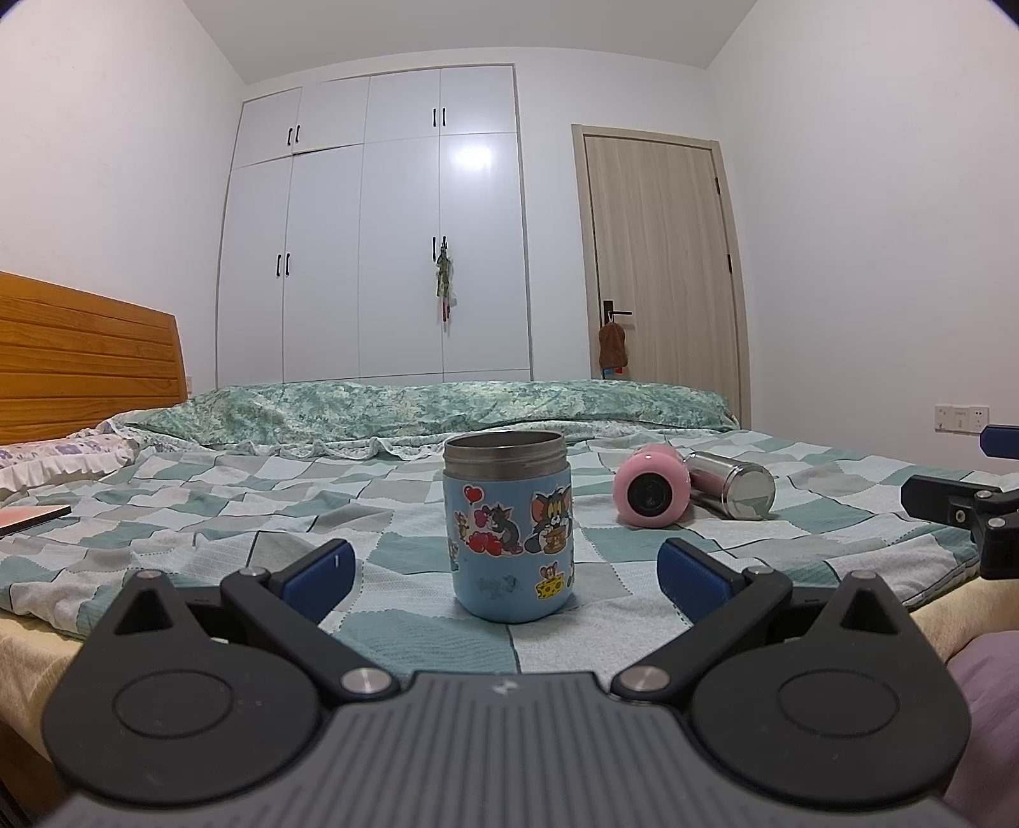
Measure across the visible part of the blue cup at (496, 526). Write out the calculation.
Physical size ≈ 7.8 cm
Edge pixels: (447, 529), (572, 523)
Apparent size = √((572 − 447)² + (529 − 523)²) = 125 px
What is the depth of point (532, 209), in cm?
235.4
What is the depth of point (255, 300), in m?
2.296
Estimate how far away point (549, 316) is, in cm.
238.1
